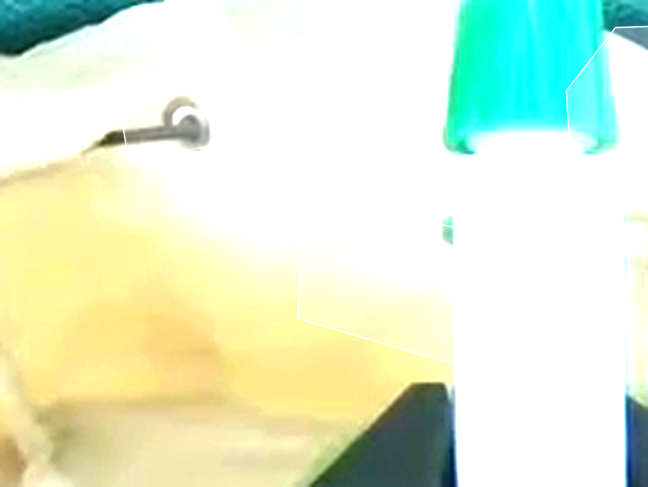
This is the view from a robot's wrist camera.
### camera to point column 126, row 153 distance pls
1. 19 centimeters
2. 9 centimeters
1

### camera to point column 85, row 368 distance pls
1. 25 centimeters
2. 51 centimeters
1

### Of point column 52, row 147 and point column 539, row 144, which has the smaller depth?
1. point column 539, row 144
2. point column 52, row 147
1

